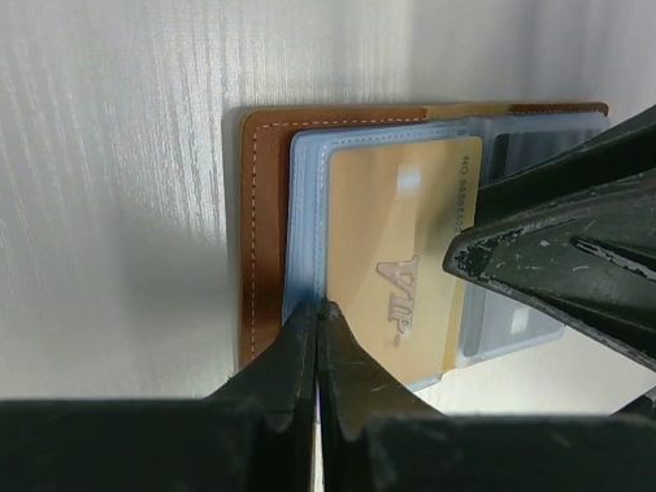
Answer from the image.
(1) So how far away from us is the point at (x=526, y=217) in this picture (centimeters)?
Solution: 13.8 cm
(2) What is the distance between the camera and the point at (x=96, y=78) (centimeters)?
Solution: 10.6 cm
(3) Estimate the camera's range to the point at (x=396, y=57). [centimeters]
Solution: 14.6 cm
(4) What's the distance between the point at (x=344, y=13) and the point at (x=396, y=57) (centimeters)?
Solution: 2.2 cm
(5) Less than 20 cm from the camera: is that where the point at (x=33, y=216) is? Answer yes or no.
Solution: Yes
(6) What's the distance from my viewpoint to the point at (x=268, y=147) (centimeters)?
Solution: 12.8 cm
